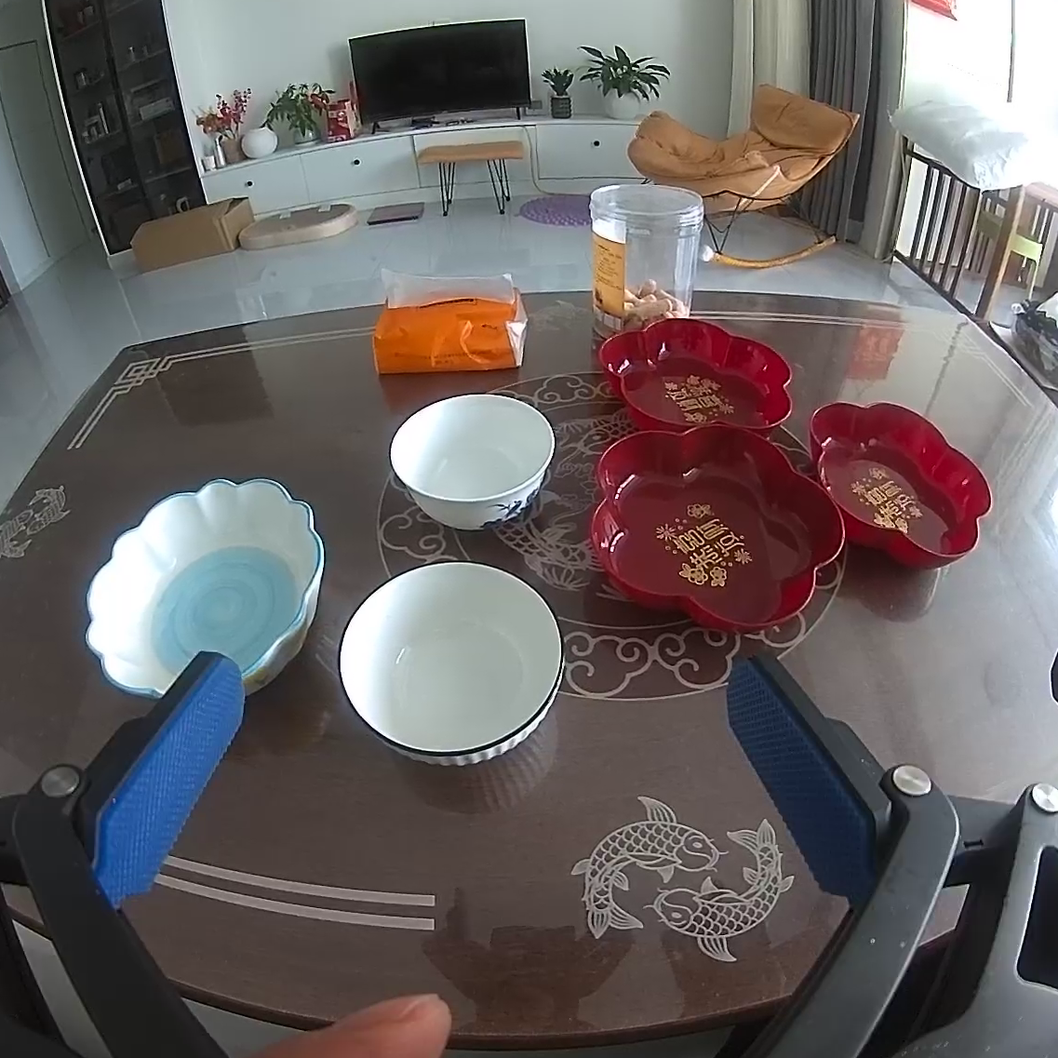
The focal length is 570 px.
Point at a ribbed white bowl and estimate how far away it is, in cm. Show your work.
Location: (451, 657)
Opposite edges: (377, 737), (529, 586)
Apparent span = sqrt((529 - 377)^2 + (737 - 586)^2) = 214 px
Real span ≈ 11.3 cm
Distance = focal length * real span / apparent span = 570 * 11.3 / 214 = 30.1 cm
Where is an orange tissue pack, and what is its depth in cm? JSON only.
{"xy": [451, 329], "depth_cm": 53.8}
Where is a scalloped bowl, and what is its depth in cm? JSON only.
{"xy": [206, 579], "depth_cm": 38.4}
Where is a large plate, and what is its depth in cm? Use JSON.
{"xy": [716, 536], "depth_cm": 38.2}
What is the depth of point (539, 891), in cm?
23.6
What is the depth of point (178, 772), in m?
0.080
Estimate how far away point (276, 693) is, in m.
0.329
